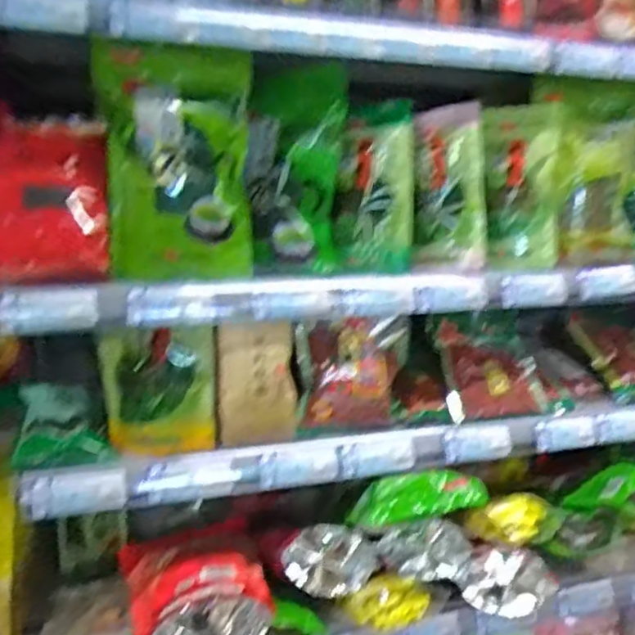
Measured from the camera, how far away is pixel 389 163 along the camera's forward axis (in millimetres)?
798

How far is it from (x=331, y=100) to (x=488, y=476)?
774 mm

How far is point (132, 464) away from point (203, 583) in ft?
0.51

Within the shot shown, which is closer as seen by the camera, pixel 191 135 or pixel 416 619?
pixel 191 135

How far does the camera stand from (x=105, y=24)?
0.65 meters

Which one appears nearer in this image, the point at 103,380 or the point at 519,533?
the point at 103,380

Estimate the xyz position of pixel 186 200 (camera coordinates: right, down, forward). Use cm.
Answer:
(-14.9, -13.3, 71.4)

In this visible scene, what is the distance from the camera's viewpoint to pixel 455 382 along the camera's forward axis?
0.88 meters

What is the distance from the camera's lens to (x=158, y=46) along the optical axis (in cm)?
67.9

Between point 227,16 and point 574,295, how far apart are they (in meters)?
0.57

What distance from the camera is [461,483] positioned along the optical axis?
0.78 meters

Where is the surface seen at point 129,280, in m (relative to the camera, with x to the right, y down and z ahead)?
(-0.211, -0.042, 0.702)

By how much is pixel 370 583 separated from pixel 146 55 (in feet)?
2.25

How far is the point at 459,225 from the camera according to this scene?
845 millimetres

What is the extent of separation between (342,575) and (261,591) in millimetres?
117

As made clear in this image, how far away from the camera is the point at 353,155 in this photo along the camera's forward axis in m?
0.80

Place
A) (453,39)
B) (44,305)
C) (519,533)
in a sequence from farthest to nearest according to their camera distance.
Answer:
(519,533) → (453,39) → (44,305)

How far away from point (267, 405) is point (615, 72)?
0.67m

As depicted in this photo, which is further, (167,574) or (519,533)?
(519,533)

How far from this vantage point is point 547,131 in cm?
85.9

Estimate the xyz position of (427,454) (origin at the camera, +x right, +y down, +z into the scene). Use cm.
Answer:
(14.4, 17.9, 81.5)

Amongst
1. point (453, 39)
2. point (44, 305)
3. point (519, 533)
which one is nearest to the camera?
point (44, 305)

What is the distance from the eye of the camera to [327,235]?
2.613 feet
